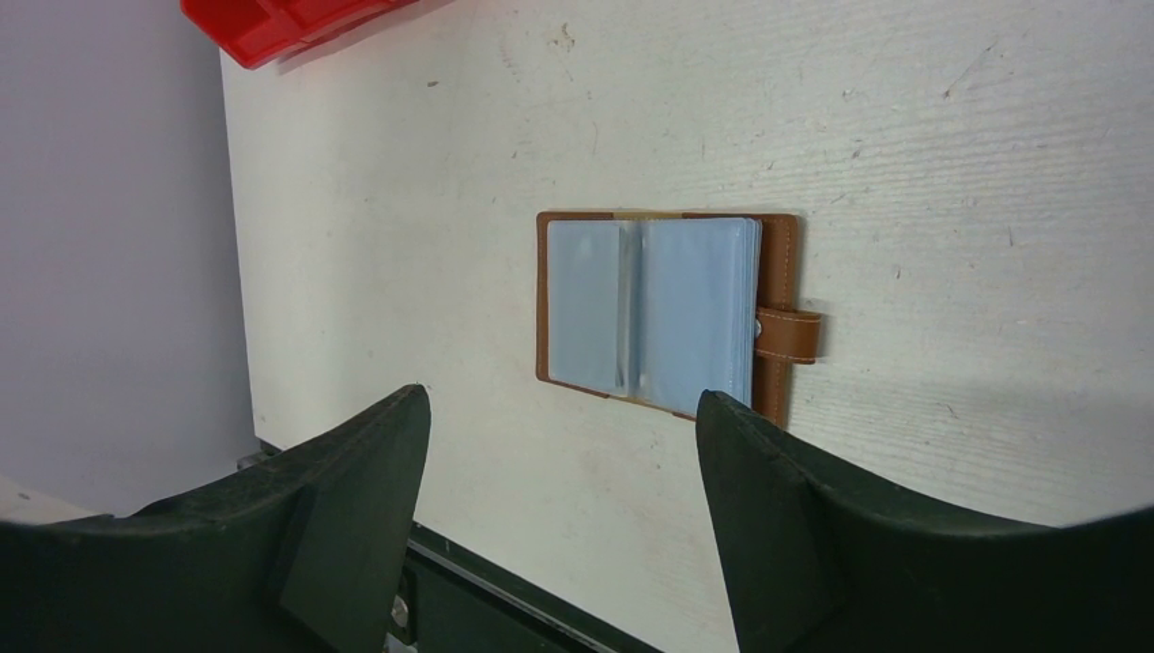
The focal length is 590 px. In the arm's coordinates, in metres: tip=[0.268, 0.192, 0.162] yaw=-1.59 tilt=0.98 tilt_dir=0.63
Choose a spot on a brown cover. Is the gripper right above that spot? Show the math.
Brown cover: pixel (791, 327)
Where the gripper would land: (785, 330)
Error right in the picture ≈ 0.003 m
Error up in the picture ≈ 0.002 m
Picture right, in the arm's axes = (cos(yaw), sin(yaw)) = (cos(-1.59), sin(-1.59)) = (-0.019, -1.000)
Picture up, in the arm's axes = (-sin(yaw), cos(yaw)) = (1.000, -0.019)
Move = error right × picture right + error up × picture up = 0.003 × (-0.019, -1.000) + 0.002 × (1.000, -0.019) = (0.002, -0.003) m
New position = tip + move = (0.268, 0.192) + (0.002, -0.003) = (0.270, 0.189) m
Length of the move = √(0.002² + (-0.003)²) = 0.004 m
Lined up (within 0.02 m)? 0.004 < 0.02, so yes
